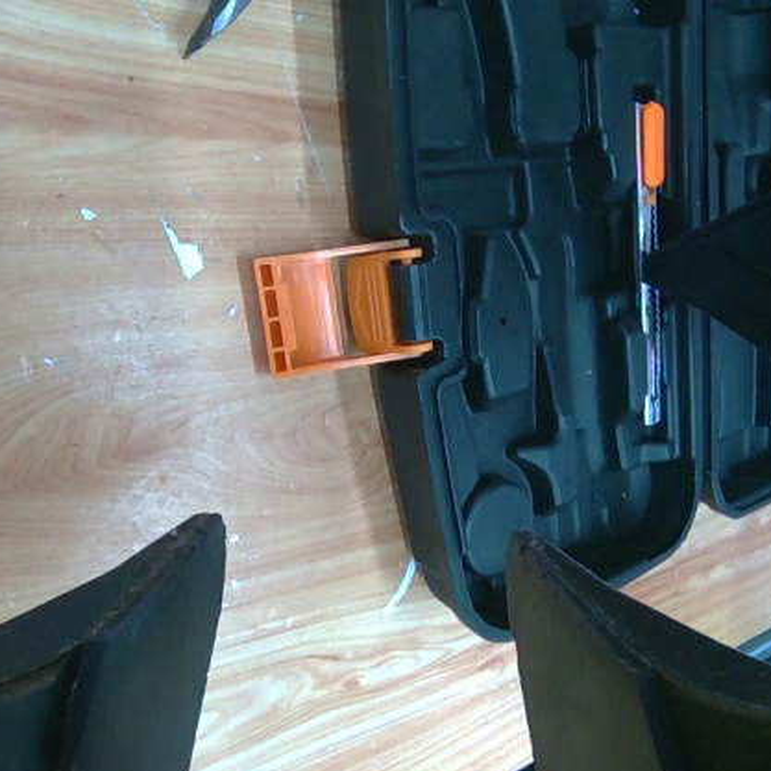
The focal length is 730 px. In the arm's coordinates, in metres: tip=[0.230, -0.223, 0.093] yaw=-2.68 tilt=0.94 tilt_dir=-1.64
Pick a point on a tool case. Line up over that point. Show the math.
Tool case: pixel (492, 115)
Spot straight below the gripper: (206, 484)
Offset right in the picture ≈ 0.087 m
Offset up in the picture ≈ 0.120 m
Picture right, in the arm's axes = (cos(yaw), sin(yaw)) = (cos(-2.68), sin(-2.68)) = (-0.895, -0.445)
Picture up, in the arm's axes = (-sin(yaw), cos(yaw)) = (0.445, -0.895)
Move = offset right * picture right + offset up * picture up = 0.087 * (-0.895, -0.445) + 0.120 * (0.445, -0.895) = (-0.024, -0.146) m
Target = tip + move = (0.230, -0.223) + (-0.024, -0.146) = (0.206, -0.369) m
Length of the move = sqrt((-0.024)^2 + (-0.146)^2) = 0.148 m
Lined up already (within 0.02 m)? 0.148 >= 0.02, so no
